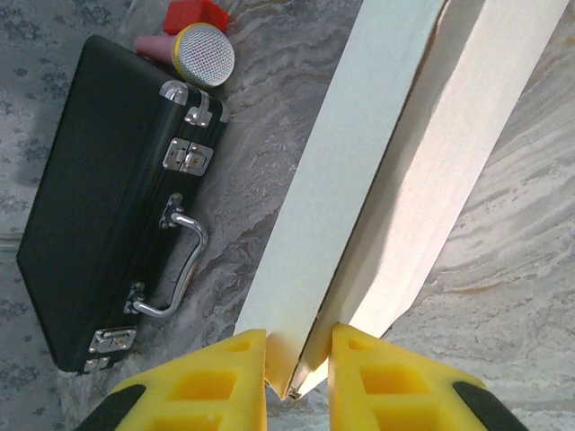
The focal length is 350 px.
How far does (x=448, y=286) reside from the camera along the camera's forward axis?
0.19 m

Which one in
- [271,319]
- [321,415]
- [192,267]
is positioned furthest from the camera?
[192,267]

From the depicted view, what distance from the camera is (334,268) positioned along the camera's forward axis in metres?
0.09

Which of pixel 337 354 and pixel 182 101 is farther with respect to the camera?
pixel 182 101

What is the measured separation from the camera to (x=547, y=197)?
0.551 feet

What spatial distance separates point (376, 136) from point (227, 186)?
23.5 cm

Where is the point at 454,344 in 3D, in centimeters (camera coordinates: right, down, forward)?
(8.6, 6.8, 18.6)

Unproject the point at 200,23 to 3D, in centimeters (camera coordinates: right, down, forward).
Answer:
(-7.6, -16.1, 29.3)

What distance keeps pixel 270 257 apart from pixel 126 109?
0.25 metres

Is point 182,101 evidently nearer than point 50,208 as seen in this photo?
Yes

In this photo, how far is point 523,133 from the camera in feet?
0.58

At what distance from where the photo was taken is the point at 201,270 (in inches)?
12.51

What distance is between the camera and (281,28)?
0.946 feet

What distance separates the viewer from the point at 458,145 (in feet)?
0.41

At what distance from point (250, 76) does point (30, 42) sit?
0.35 metres

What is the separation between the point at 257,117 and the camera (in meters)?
0.29

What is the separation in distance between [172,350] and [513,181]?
31.1cm

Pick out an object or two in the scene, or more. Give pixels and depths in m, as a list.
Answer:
- paper box (359, 162): 0.089 m
- black case (90, 206): 0.319 m
- microphone (205, 52): 0.289 m
- tabletop (512, 296): 0.172 m
- red block (193, 13): 0.317 m
